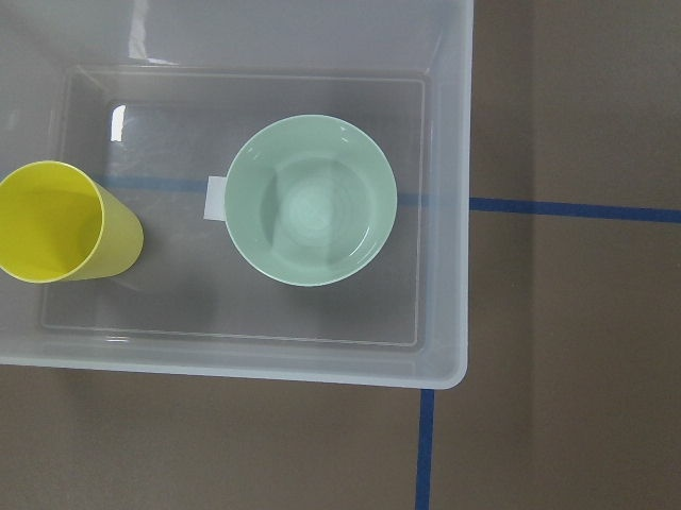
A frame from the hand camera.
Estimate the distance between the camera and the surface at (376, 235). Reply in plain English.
The camera depth at the surface at (376, 235) is 14.5 inches.
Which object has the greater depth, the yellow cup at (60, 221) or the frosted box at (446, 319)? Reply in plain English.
Seen from the camera, of the yellow cup at (60, 221) and the frosted box at (446, 319) the further one is the yellow cup.
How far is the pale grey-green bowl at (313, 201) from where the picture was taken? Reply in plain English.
The camera depth at the pale grey-green bowl at (313, 201) is 15.2 inches.
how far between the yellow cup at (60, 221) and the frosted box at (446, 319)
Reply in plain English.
The estimated distance from the frosted box at (446, 319) to the yellow cup at (60, 221) is 11.3 inches.
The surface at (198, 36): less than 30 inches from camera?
Yes
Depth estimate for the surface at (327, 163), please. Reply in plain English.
The image puts the surface at (327, 163) at a depth of 15.3 inches.
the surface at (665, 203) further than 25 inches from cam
No
